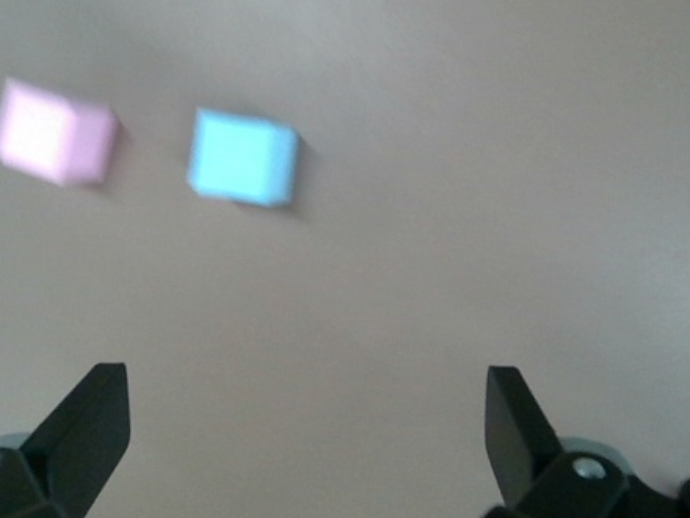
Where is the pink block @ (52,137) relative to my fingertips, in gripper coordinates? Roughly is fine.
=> 23 cm to the left; 6 cm up; 34 cm forward
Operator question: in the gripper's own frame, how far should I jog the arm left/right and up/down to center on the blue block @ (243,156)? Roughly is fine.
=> 7 cm to the left; 5 cm up
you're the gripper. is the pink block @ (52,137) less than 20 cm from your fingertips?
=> No
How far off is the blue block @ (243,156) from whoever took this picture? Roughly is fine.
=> 46 cm
